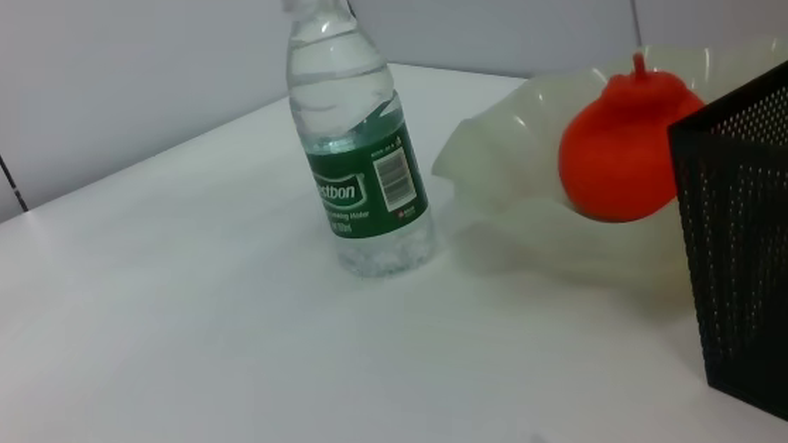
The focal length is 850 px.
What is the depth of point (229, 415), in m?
0.42
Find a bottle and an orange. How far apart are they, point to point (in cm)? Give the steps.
Bottle: pixel (356, 146), depth ≈ 46.0 cm
Orange: pixel (626, 154), depth ≈ 44.8 cm
Offset across the image ≈ 14.1 cm
Depth offset = 46.0 − 44.8 = 1.2 cm
Distance = √(offset across the image² + depth offset²) = √(14.1² + 1.2²) = 14.2 cm
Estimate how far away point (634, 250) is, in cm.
39.3
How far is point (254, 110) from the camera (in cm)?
93.8
